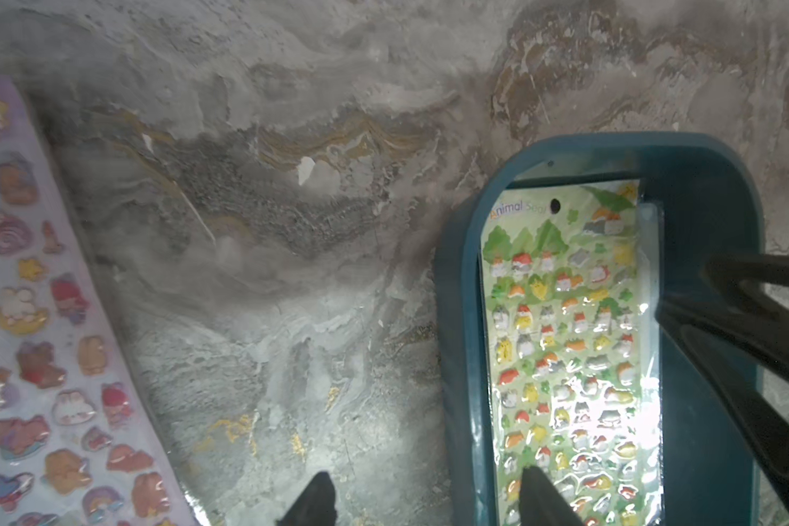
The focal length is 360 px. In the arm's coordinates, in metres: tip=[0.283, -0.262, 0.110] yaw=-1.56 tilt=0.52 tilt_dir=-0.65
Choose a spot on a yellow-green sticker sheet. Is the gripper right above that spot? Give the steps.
Yellow-green sticker sheet: pixel (559, 257)
Going straight down, the gripper lands at: (366, 374)
Offset right in the picture ≈ 0.101 m
Offset up in the picture ≈ 0.055 m
Picture right, in the arm's axes = (cos(yaw), sin(yaw)) = (cos(-1.56), sin(-1.56)) = (0.011, -1.000)
Picture up, in the arm's axes = (-sin(yaw), cos(yaw)) = (1.000, 0.011)
Move = offset right × picture right + offset up × picture up = 0.101 × (0.011, -1.000) + 0.055 × (1.000, 0.011) = (0.056, -0.100) m
Target = tip + move = (0.283, -0.262) + (0.056, -0.100) = (0.339, -0.362) m
Length of the move = √(0.056² + (-0.100)²) = 0.115 m
Lined up (within 0.02 m)? 0.115 ≥ 0.02, so no
